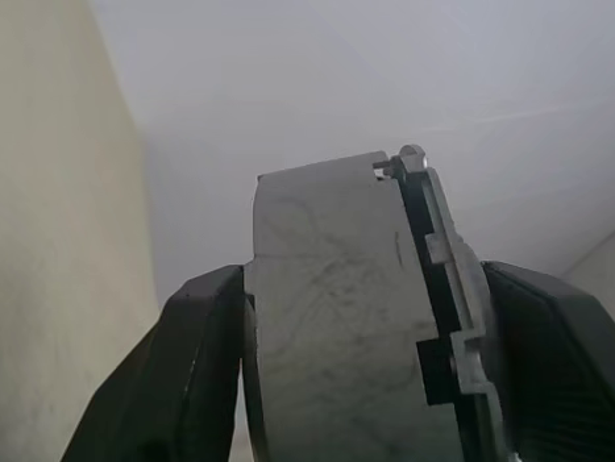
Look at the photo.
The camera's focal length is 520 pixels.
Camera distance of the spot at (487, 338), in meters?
About 0.080m.
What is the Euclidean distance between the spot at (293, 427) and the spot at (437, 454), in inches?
I get 0.8in.
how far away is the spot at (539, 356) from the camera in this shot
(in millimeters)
Around 73mm.
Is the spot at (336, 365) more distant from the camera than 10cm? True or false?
false
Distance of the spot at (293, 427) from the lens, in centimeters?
About 7.5cm.
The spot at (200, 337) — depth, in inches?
That's 2.8in.
